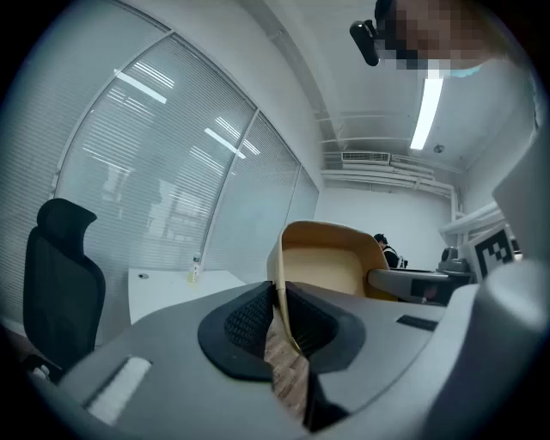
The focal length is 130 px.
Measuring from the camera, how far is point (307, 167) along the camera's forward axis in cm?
208.6

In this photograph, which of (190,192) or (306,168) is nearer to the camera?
(190,192)

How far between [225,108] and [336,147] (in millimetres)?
2533

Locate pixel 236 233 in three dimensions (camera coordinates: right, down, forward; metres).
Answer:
(-0.379, 0.135, 1.215)

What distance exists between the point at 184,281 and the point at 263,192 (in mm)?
1103

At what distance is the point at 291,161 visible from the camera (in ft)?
5.740

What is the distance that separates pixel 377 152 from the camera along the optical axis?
1.745 metres

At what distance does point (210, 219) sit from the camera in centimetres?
97.4

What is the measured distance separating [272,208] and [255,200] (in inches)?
12.12

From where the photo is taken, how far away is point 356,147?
2.362 metres

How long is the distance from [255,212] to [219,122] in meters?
0.909

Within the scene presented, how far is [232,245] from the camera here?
1.194 meters

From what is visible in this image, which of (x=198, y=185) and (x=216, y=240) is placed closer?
(x=198, y=185)

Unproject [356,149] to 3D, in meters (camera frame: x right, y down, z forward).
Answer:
(1.781, -1.566, 2.408)

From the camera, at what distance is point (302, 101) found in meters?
1.660

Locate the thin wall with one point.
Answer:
(279, 292)

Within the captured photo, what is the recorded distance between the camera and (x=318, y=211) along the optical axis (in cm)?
279.0

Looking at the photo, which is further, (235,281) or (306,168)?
(306,168)
